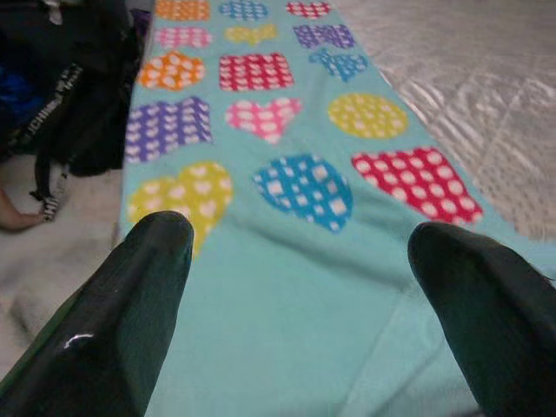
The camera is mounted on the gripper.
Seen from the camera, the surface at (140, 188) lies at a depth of forty-three centimetres.
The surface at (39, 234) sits eighty-seven centimetres from the camera.
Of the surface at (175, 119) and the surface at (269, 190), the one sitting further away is the surface at (175, 119).
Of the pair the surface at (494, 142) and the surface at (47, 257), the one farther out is the surface at (47, 257).
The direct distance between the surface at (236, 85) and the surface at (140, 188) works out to thirty centimetres.
